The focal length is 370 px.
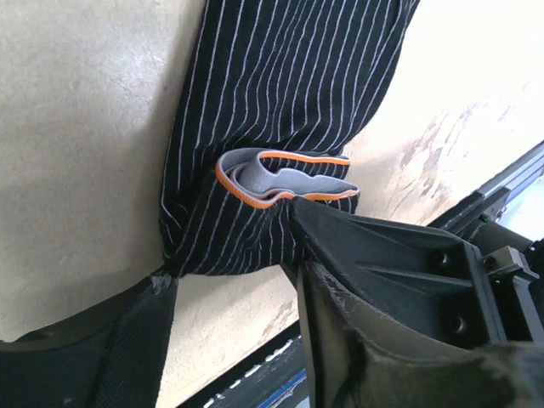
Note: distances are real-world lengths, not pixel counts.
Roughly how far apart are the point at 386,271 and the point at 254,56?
0.095 metres

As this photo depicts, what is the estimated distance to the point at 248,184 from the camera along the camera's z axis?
0.428 feet

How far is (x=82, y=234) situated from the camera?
0.116 meters

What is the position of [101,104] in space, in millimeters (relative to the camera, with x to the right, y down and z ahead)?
(-47, -28, 101)

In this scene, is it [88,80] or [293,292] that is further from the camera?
[293,292]

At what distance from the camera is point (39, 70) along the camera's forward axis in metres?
0.087

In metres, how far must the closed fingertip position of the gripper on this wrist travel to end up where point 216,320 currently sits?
0.061

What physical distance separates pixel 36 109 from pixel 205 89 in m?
0.048

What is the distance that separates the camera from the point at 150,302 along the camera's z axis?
102mm

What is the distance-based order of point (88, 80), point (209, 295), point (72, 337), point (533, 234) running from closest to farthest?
point (72, 337), point (88, 80), point (209, 295), point (533, 234)

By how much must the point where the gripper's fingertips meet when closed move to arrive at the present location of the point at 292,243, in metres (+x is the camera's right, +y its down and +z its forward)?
(0.019, -0.010, 0.003)

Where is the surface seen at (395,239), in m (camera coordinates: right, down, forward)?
(0.055, 0.016, 0.162)

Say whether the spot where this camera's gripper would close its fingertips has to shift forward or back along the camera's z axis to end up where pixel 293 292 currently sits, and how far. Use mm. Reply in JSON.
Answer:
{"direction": "forward", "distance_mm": 90}

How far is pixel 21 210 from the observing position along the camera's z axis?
0.100 m

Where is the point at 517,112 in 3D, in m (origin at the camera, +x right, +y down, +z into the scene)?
(0.250, -0.093, 0.375)

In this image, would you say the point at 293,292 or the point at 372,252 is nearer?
the point at 372,252

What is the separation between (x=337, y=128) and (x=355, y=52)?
0.032 m

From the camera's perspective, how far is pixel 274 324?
0.798 ft

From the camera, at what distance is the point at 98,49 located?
0.093 m

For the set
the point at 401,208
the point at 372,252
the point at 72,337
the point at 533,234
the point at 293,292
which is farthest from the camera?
the point at 533,234

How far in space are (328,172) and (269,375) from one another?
17.9 cm

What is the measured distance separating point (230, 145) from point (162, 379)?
0.436ft

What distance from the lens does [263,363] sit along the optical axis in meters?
0.253

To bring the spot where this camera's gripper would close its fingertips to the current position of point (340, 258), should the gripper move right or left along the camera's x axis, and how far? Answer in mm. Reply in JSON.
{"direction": "right", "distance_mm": 37}

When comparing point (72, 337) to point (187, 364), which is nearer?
point (72, 337)

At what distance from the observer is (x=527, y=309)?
5.69 inches

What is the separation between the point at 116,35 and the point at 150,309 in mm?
75
